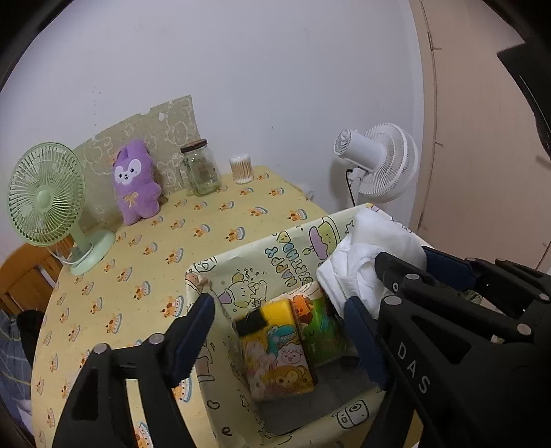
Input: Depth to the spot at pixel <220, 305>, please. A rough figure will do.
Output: around 191mm
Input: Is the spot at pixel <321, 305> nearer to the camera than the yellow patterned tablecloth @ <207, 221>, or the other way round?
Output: the spot at pixel <321, 305>
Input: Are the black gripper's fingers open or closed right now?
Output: The gripper's fingers are open.
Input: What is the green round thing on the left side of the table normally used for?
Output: Blowing cool air
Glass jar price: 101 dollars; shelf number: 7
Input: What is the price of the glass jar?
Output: 101 dollars
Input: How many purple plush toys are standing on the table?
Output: One
